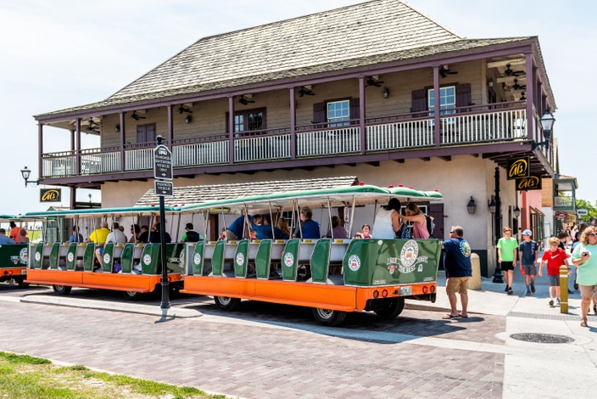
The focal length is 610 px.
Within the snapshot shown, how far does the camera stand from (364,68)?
787 inches

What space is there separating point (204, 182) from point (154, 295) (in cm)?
881

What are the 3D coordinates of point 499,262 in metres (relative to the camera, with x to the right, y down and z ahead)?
(5.75, 1.81, 17.66)

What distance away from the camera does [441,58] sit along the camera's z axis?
1875cm

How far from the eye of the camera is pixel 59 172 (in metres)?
27.0

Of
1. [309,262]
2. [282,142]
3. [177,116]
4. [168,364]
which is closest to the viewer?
[168,364]

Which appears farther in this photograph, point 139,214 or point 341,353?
point 139,214

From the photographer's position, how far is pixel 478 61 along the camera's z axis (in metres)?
20.5

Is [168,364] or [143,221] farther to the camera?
[143,221]

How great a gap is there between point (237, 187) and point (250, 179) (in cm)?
172

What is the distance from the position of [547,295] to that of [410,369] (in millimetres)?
9664

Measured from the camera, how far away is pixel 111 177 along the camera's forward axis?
2557 centimetres

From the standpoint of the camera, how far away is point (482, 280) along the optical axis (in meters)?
19.3

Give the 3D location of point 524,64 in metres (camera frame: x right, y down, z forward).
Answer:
(7.80, -4.64, 21.56)

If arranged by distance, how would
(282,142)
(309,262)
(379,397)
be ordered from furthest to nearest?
(282,142), (309,262), (379,397)

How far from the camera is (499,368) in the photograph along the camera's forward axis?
769cm

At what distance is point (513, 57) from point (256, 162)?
929cm

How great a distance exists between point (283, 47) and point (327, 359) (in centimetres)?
2047

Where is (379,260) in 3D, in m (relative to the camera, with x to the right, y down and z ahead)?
(1.39, 1.05, 10.57)

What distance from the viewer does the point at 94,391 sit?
6051 millimetres

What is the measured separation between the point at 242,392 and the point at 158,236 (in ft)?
31.7

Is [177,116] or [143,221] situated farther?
[177,116]

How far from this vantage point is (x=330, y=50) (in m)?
24.5
